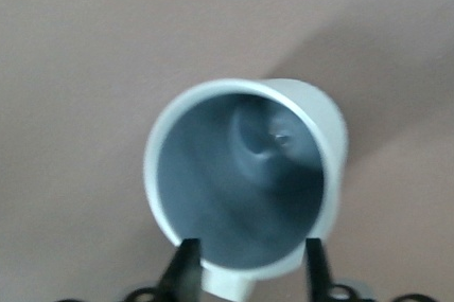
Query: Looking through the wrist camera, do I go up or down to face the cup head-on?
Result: up
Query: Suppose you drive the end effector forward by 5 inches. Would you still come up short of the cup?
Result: no
